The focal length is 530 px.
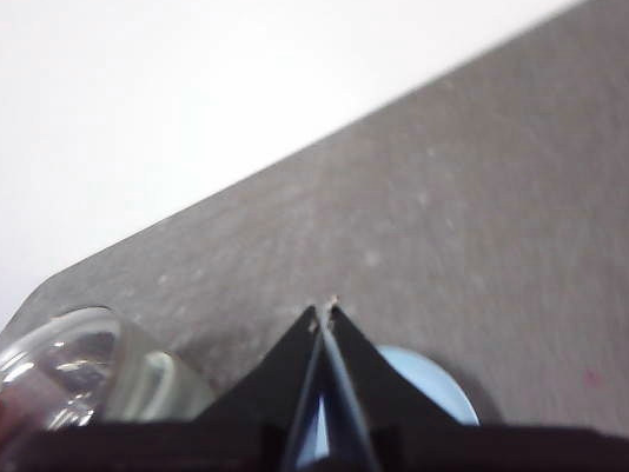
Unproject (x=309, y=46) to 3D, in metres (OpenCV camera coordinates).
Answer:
(-0.008, -0.269, 0.745)

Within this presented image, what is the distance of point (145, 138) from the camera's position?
0.860 metres

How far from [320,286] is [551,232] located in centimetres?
22.5

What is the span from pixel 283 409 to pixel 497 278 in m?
0.366

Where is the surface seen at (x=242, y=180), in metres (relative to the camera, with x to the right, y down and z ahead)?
(-0.119, -0.092, 0.874)

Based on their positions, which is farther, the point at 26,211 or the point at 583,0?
the point at 26,211

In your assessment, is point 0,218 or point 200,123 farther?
point 0,218

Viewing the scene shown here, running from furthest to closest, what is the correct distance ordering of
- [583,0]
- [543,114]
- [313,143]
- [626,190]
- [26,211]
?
[26,211] > [313,143] > [583,0] > [543,114] > [626,190]

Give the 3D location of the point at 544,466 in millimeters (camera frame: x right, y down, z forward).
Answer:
(23, 23, 53)

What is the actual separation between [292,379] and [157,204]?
2.931 ft

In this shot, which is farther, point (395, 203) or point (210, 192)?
point (210, 192)

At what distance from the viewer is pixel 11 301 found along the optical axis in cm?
112.2

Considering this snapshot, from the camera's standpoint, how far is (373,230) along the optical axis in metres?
0.559

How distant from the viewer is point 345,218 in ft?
1.998

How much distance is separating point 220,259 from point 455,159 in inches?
13.00

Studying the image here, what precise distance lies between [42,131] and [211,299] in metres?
0.458

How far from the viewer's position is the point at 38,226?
3.254ft

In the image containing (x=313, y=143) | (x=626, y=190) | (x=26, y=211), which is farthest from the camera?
(x=26, y=211)

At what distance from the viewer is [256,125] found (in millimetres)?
828

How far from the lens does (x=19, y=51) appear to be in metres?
0.788

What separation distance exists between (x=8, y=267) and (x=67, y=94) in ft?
1.405

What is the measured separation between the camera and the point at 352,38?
2.405ft

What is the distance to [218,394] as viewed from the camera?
0.508 metres
